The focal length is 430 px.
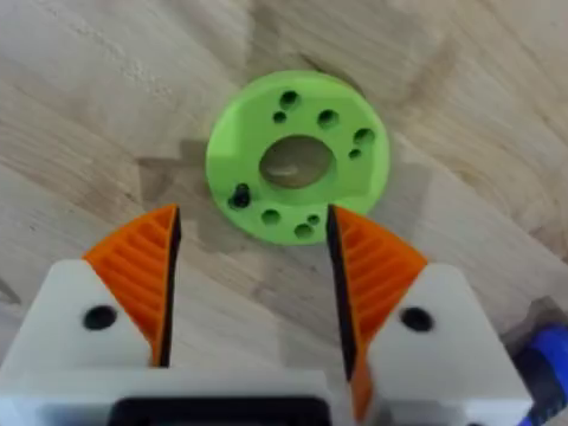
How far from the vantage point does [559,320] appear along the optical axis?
299 mm

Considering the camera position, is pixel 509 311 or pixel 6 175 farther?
pixel 509 311

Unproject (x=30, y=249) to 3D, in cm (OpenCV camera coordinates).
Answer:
(-15.0, 2.1, 24.5)

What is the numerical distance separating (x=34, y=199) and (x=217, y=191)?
0.10 meters

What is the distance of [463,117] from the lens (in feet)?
0.72

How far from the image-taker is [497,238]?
0.857ft

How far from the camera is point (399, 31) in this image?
0.646 feet

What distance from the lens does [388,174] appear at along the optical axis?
0.23m

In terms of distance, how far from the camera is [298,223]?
0.728ft

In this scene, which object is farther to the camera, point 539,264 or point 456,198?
point 539,264

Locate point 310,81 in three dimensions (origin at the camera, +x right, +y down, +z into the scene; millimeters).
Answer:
(11, -57, 187)

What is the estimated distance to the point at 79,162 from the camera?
0.22 meters

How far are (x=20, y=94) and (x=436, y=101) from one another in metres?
0.20

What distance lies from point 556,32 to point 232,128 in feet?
0.50

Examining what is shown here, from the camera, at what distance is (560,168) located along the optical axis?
0.786ft

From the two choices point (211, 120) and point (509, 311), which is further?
point (509, 311)
